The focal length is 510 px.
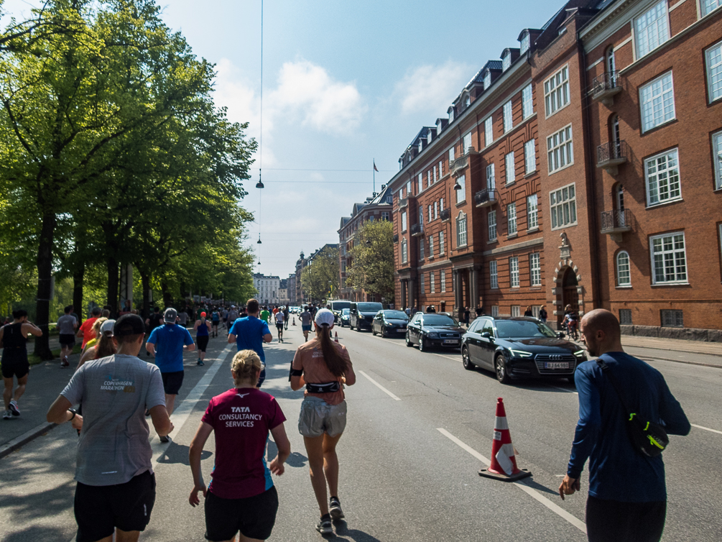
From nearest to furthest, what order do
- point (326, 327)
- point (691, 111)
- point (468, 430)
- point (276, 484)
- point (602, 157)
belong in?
1. point (326, 327)
2. point (276, 484)
3. point (468, 430)
4. point (691, 111)
5. point (602, 157)

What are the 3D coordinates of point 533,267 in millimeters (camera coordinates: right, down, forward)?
(10808, -199, 31765)

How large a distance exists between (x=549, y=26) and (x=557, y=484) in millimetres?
33201

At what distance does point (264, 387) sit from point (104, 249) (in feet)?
47.1

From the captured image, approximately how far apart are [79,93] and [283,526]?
16459 millimetres

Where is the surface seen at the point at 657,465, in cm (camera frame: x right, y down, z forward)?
(151, 99, 259)

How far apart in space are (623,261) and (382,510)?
23.6m

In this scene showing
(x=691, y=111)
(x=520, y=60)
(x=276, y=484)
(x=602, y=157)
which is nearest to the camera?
(x=276, y=484)

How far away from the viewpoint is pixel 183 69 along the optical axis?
21.0 meters

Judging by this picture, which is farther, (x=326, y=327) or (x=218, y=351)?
(x=218, y=351)

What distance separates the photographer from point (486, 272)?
38.1 meters

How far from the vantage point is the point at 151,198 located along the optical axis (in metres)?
20.7

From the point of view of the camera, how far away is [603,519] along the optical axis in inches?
103

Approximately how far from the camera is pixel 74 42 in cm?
1378

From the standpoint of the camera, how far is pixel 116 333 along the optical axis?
10.5 ft

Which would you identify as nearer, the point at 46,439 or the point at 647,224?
the point at 46,439

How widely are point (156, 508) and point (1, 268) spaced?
29.4 m

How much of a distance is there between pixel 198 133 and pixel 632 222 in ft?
66.3

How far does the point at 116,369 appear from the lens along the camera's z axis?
306cm

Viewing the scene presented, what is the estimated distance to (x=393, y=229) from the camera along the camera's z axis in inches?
2499

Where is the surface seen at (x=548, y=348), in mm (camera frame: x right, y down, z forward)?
(4116, 1696, 11125)

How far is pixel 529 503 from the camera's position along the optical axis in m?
4.53

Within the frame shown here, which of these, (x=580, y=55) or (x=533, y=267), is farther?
(x=533, y=267)
